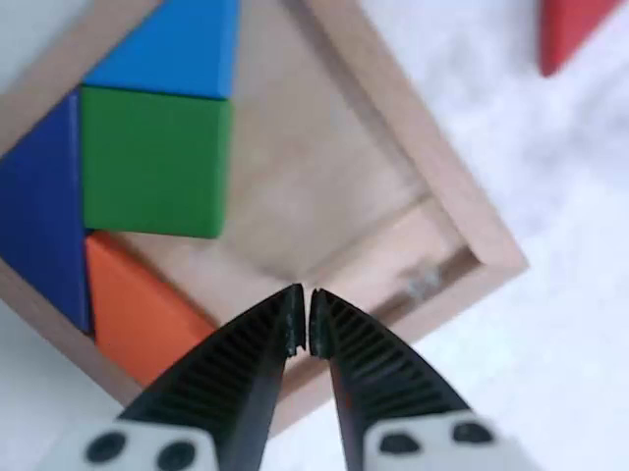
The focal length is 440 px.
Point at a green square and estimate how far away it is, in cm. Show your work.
Position in the image: (152, 162)
Opposite edges: (83, 157), (226, 168)
Size in pixels = sqrt((226 - 83)^2 + (168 - 157)^2) = 143 px
Physical size ≈ 3.5 cm
Distance = focal length * physical size / size in pixels = 440 * 3.5 / 143 = 10.8 cm
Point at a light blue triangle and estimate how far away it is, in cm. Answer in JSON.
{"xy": [178, 44], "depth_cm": 10.3}
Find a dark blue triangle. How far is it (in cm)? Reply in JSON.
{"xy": [39, 226], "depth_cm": 11.5}
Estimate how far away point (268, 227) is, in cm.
12.3
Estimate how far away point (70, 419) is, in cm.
14.3
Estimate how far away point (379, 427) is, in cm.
7.3
